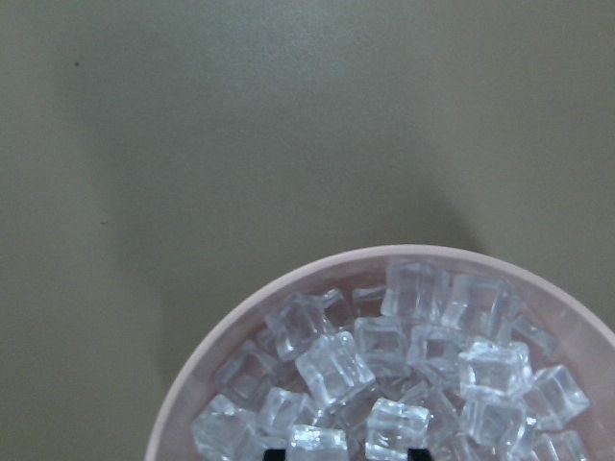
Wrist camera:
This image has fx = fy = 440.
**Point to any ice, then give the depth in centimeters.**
(x=412, y=318), 21 cm

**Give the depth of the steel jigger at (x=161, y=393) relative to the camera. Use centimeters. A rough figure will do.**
This photo doesn't show any steel jigger.

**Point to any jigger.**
The camera can't see the jigger from here.

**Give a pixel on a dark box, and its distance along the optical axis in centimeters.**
I can't see the dark box here.

